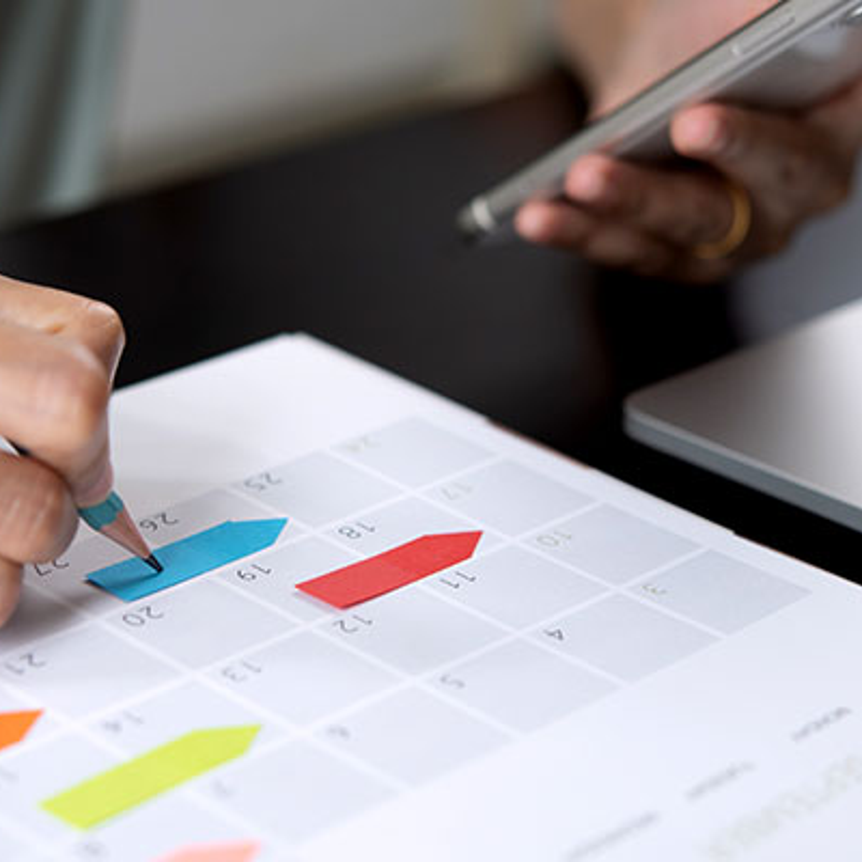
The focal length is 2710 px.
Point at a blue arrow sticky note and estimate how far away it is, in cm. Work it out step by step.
Pixel: (188, 557)
Endpoints: (102, 587), (287, 522)
Size in the image = sqrt((287 - 102)^2 + (587 - 522)^2) = 196 px
Actual size ≈ 3.7 cm
Distance = focal length * actual size / size in the image = 2710 * 3.7 / 196 = 51.2 cm
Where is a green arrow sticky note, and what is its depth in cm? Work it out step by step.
Pixel: (149, 774)
Endpoints: (54, 815), (257, 729)
Size in the image = sqrt((257 - 54)^2 + (815 - 729)^2) = 220 px
Actual size ≈ 3.6 cm
Distance = focal length * actual size / size in the image = 2710 * 3.6 / 220 = 44.3 cm
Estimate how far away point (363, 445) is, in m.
0.559
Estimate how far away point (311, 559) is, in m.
0.514
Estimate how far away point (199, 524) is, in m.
0.526
